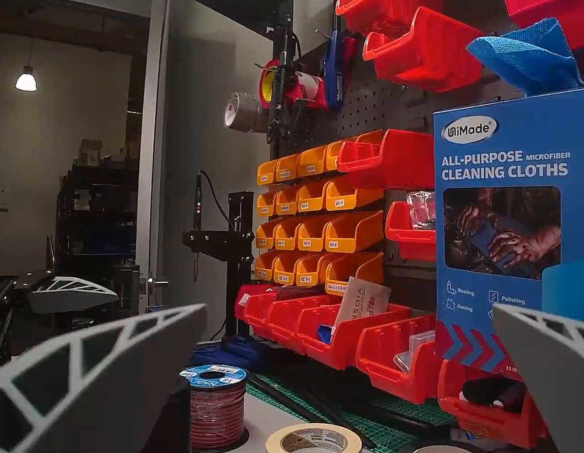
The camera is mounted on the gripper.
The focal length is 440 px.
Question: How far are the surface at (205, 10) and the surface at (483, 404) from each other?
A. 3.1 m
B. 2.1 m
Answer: B

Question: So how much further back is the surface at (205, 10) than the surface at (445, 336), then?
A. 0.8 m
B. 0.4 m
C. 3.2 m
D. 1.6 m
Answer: D

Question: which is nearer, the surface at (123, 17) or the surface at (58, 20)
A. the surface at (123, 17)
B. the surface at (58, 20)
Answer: A

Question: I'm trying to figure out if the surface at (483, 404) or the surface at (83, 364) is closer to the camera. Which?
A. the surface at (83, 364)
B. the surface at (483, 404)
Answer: A

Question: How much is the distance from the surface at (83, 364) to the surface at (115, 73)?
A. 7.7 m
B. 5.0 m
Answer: B

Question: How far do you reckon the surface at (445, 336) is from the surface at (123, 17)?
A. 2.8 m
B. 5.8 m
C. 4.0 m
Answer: A

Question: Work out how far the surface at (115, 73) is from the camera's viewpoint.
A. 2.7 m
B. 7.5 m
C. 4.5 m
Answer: C

